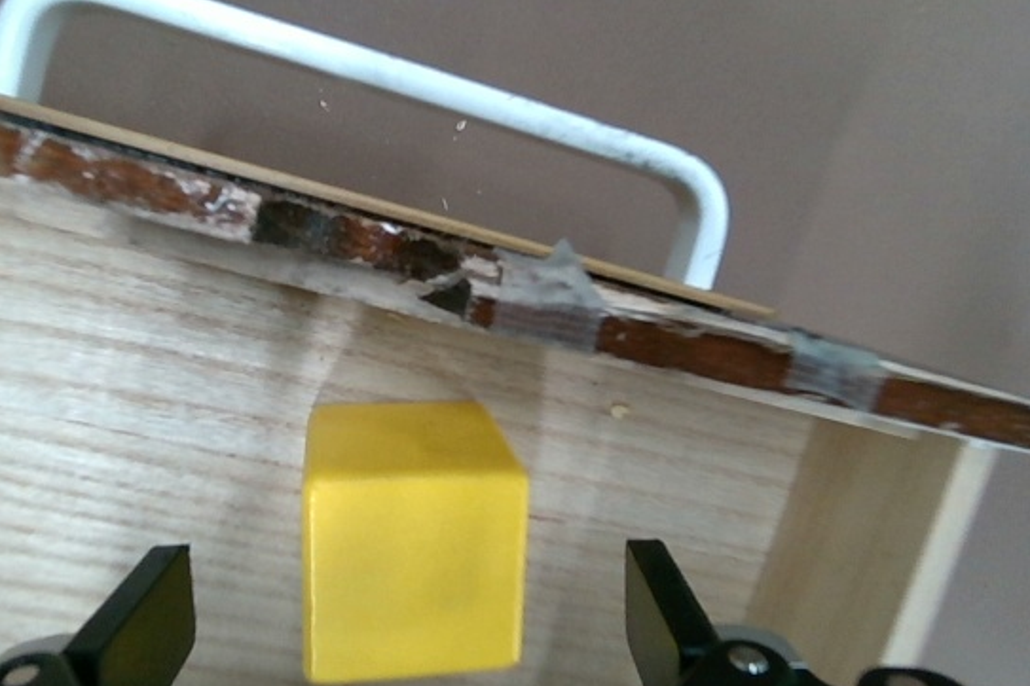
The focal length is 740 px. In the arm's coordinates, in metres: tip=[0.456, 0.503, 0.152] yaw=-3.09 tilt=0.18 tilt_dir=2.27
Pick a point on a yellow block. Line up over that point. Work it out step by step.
Yellow block: pixel (412, 537)
Spot straight below the gripper: (409, 554)
Error right in the image ≈ 0.000 m
Error up in the image ≈ 0.013 m
Image right, in the arm's axes = (cos(yaw), sin(yaw)) = (cos(-3.09), sin(-3.09)) = (-0.999, -0.052)
Image up, in the arm's axes = (-sin(yaw), cos(yaw)) = (0.052, -0.999)
Move = error right × image right + error up × image up = 0.000 × (-0.999, -0.052) + 0.013 × (0.052, -0.999) = (0.001, -0.013) m
Goal = tip + move = (0.456, 0.503) + (0.001, -0.013) = (0.457, 0.490) m
Distance to move = √(0.001² + (-0.013)²) = 0.013 m
Already lined up (within 0.02 m)? 0.013 < 0.02, so yes
